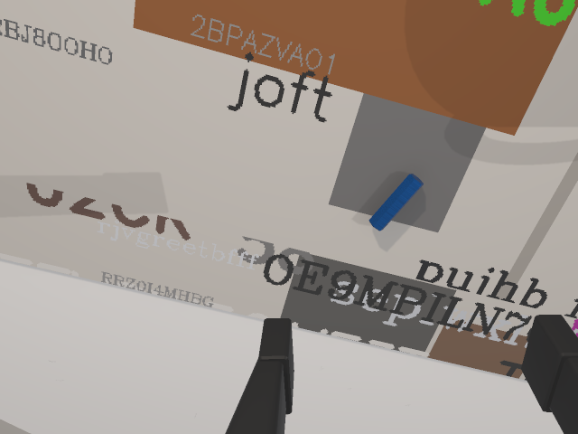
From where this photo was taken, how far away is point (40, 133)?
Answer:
Point (40, 133) is at a depth of 21.4 cm.
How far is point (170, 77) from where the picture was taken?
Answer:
As far as I can tell, point (170, 77) is 19.8 cm from the camera.
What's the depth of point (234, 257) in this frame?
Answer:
Along the camera's viewing axis, point (234, 257) is 23.7 cm out.
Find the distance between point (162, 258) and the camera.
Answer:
From the lens, point (162, 258) is about 24.1 cm away.
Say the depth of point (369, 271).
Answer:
Point (369, 271) is at a depth of 23.5 cm.
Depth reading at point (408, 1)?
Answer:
The camera is separated from point (408, 1) by 17.6 cm.
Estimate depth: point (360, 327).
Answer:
Point (360, 327) sits 25.3 cm from the camera.
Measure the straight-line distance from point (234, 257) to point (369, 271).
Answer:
Between point (234, 257) and point (369, 271), the distance is 7.1 cm.
